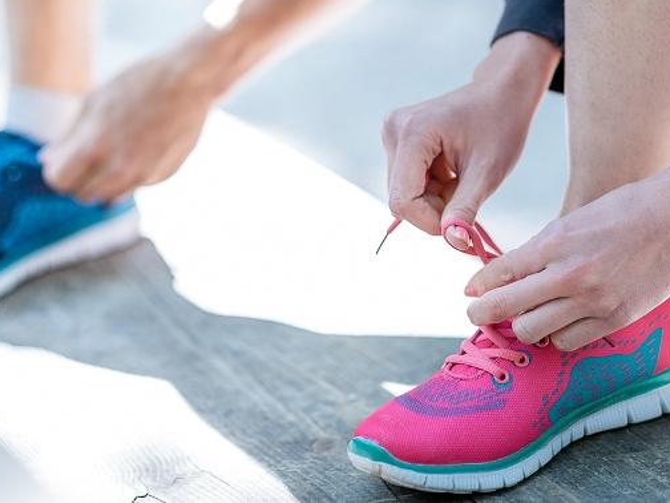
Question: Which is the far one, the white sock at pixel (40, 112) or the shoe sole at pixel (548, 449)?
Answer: The white sock sits farther back.

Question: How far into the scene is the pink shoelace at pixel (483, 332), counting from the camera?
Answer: 144 centimeters or so.

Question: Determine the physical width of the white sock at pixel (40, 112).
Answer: Roughly 7 centimeters.

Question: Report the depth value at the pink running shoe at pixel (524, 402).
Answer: Its depth is about 141 centimeters.

